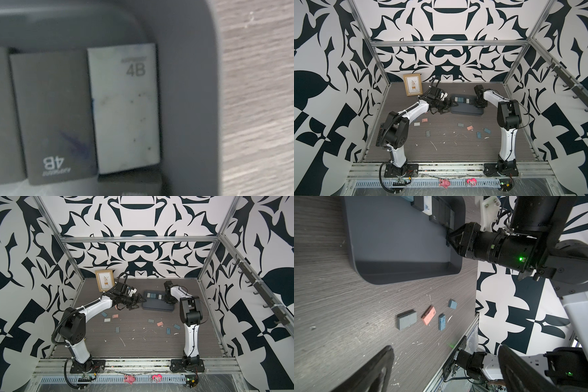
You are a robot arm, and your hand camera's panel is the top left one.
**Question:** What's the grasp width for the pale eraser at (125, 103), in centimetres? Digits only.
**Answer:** 2.4

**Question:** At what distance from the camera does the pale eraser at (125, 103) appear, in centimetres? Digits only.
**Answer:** 8.5

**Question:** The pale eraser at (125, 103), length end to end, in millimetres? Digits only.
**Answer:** 44

